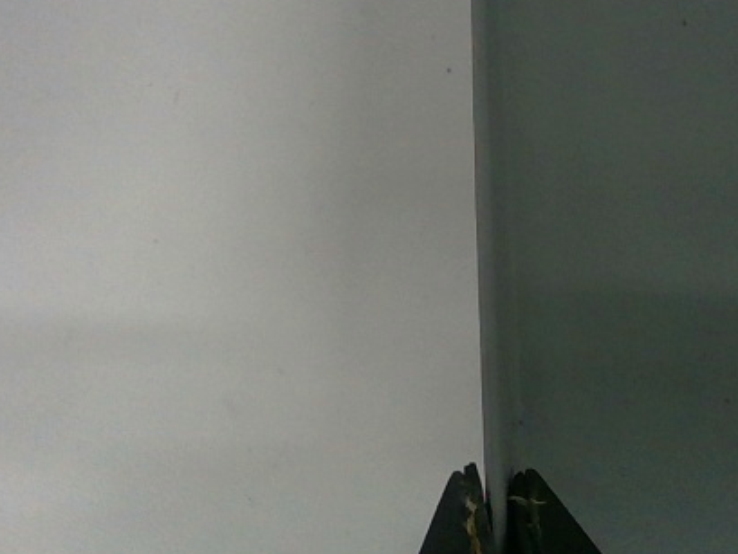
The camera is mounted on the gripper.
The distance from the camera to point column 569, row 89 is 0.135m.
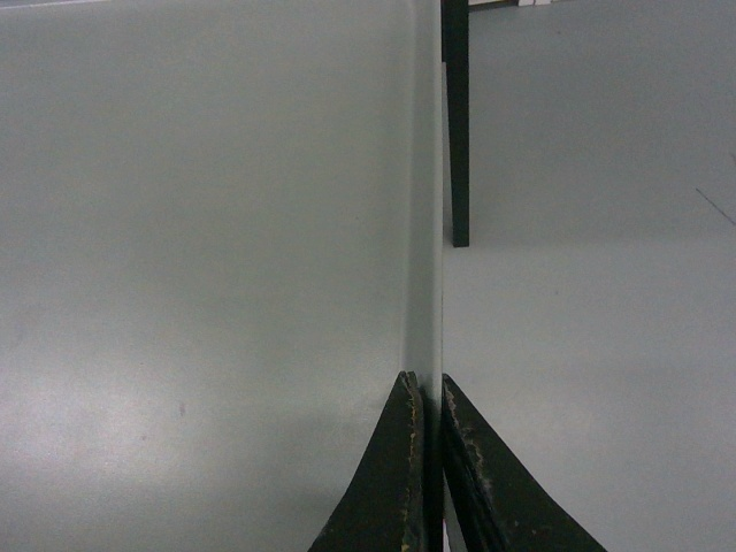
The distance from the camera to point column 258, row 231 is 0.130m.
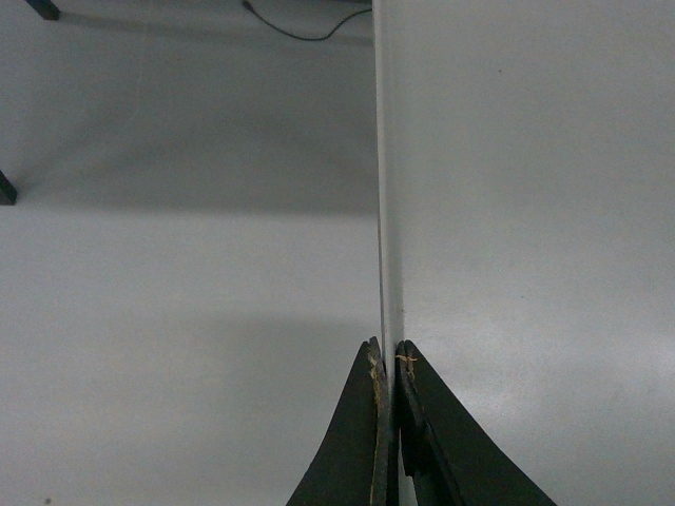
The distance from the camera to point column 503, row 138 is 0.131m.
